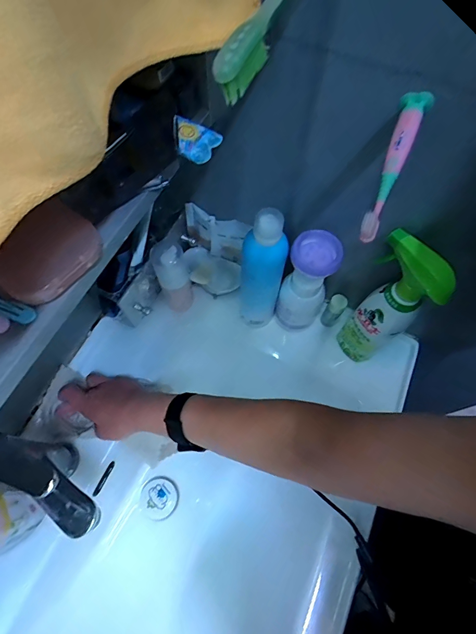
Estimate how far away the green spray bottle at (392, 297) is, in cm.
48.7
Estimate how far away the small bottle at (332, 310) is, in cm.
57.3
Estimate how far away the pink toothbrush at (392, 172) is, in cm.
27.6
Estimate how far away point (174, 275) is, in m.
0.520
